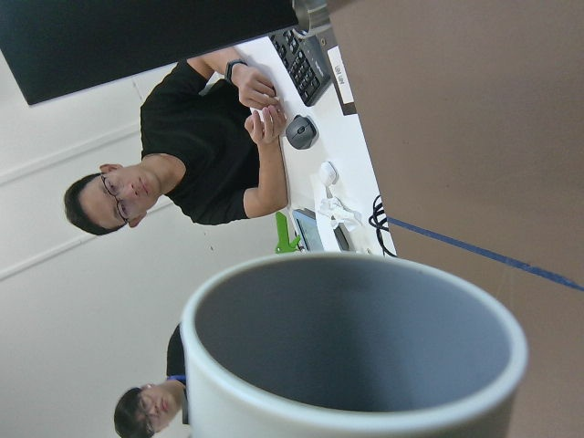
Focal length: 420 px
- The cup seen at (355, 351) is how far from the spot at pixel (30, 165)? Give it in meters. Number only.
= 2.017
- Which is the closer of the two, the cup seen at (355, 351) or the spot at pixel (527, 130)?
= cup seen at (355, 351)
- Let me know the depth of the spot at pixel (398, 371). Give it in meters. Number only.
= 0.143
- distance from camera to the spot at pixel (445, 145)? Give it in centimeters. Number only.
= 44.7
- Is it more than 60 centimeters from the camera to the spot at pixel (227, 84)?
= Yes.
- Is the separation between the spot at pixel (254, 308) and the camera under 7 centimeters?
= No.
